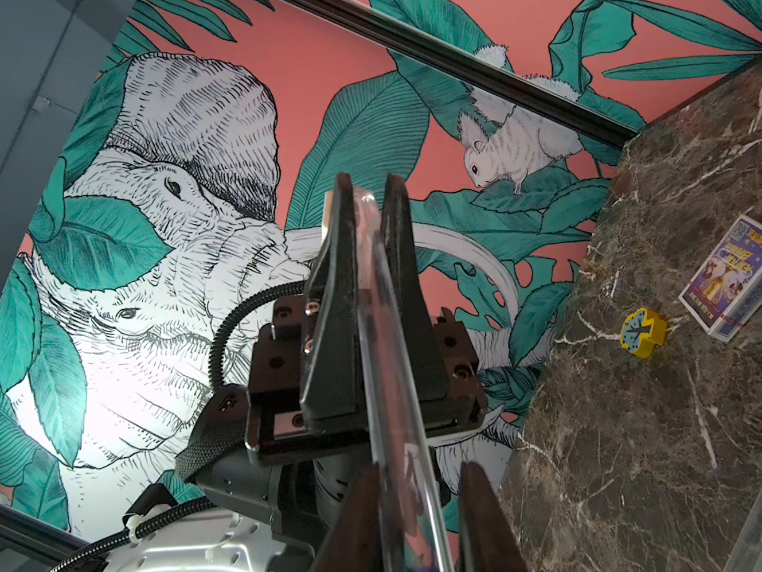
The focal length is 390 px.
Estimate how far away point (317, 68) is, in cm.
72.9
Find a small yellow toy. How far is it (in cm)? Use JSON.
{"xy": [643, 334], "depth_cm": 41.3}
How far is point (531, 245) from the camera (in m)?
0.716
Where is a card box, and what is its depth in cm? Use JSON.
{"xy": [729, 279], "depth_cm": 32.7}
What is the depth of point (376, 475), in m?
0.081
